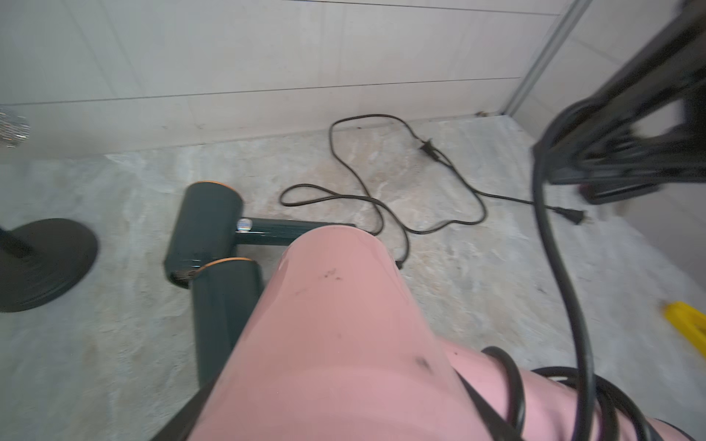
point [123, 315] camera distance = 27.3 cm
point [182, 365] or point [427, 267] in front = Point [182, 365]
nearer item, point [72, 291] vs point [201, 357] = Point [201, 357]
